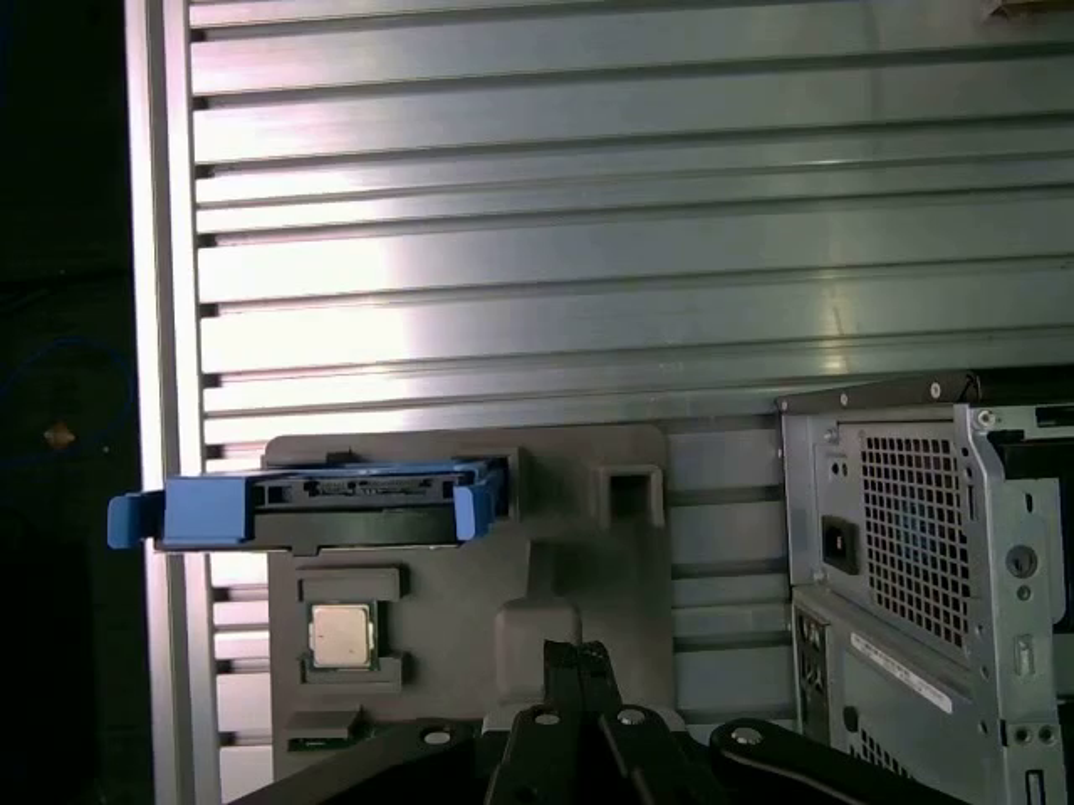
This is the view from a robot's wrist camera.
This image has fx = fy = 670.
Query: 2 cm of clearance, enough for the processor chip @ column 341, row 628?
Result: no
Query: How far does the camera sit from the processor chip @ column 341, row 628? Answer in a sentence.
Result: The picture puts the processor chip @ column 341, row 628 at a depth of 34.5 cm.
